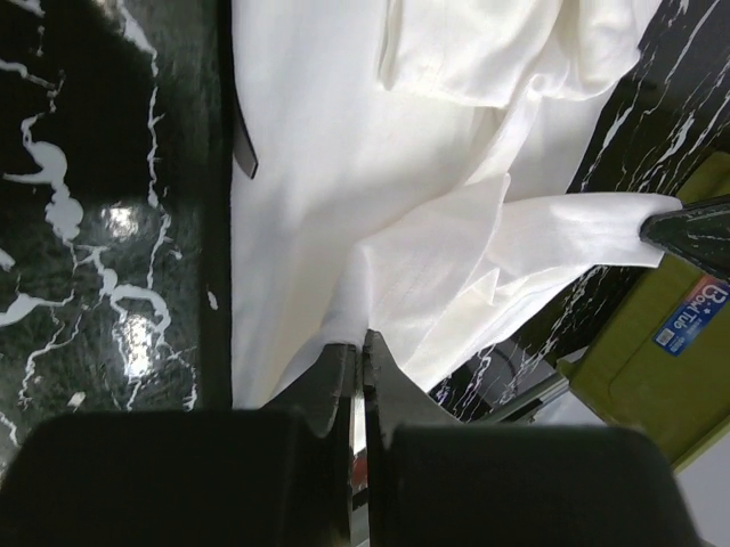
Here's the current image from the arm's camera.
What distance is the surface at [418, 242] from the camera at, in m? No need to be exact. Approximately 0.17 m.
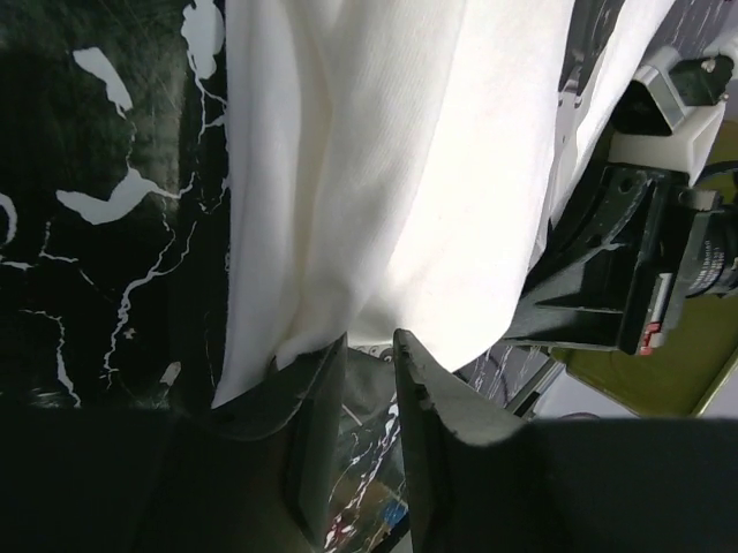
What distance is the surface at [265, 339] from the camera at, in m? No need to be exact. Approximately 0.12 m.
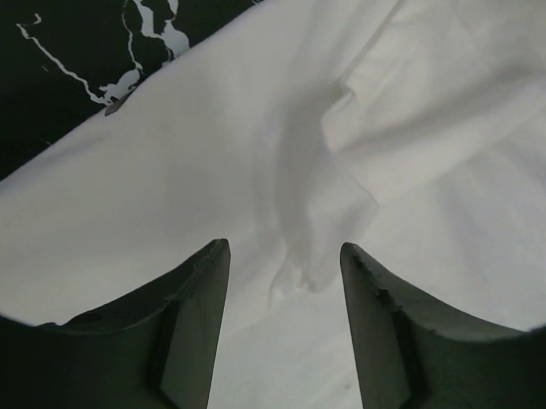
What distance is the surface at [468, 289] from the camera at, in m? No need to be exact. Approximately 0.25 m.
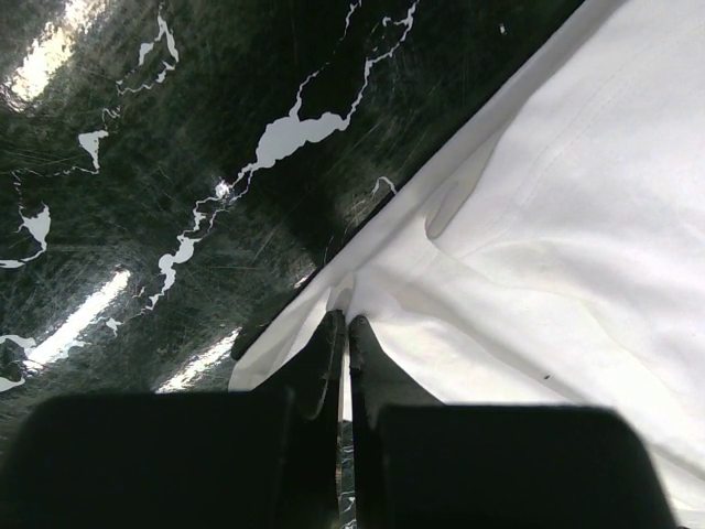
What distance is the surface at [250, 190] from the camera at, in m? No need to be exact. Approximately 0.13 m.
